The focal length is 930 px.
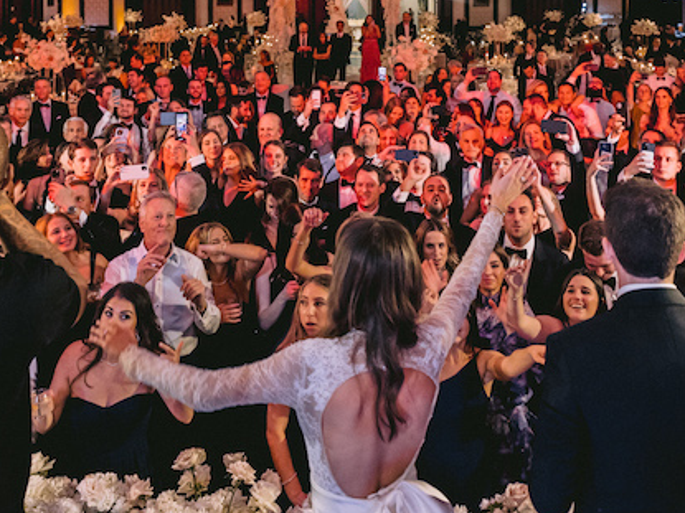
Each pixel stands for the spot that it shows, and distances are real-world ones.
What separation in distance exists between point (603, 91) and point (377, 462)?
748 cm

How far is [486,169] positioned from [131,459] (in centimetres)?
334

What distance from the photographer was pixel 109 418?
2.77m

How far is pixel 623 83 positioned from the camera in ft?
32.8

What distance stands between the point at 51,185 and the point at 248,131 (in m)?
2.65

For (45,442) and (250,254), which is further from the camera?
(250,254)

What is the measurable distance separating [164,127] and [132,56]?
5251mm

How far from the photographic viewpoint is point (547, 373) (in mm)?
1629

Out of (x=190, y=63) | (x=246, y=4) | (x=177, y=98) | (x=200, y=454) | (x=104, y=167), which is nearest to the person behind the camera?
(x=200, y=454)

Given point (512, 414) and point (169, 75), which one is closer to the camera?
point (512, 414)

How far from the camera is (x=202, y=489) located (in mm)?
2389

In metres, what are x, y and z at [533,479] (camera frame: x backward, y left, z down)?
(-1.63, -0.33, 0.39)

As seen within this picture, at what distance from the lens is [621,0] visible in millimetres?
18683

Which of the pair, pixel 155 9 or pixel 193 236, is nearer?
pixel 193 236

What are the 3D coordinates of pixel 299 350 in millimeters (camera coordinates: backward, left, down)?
(-1632, 75, 164)

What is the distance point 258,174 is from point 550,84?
21.2ft

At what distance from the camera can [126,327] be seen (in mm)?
2869

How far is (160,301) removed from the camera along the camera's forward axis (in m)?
3.61

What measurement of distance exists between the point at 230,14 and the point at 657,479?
1782 centimetres

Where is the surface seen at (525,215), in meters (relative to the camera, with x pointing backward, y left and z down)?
(-3.89, -0.76, -0.17)

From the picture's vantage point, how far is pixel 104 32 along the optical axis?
1719 centimetres

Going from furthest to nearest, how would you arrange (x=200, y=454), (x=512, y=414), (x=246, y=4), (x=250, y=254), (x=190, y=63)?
(x=246, y=4) → (x=190, y=63) → (x=250, y=254) → (x=512, y=414) → (x=200, y=454)

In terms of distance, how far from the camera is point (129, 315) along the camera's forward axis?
9.47 ft
